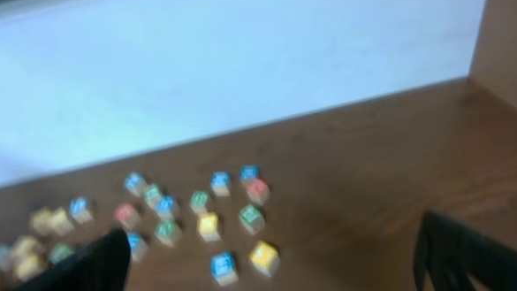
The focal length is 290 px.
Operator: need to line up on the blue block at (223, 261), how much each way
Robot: left by 6.4 cm, down by 28.0 cm
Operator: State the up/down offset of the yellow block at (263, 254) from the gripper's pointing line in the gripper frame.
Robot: down by 26.9 cm
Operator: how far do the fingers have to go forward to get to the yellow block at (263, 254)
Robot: ~24.9 cm
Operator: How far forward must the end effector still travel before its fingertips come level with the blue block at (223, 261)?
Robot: ~24.5 cm
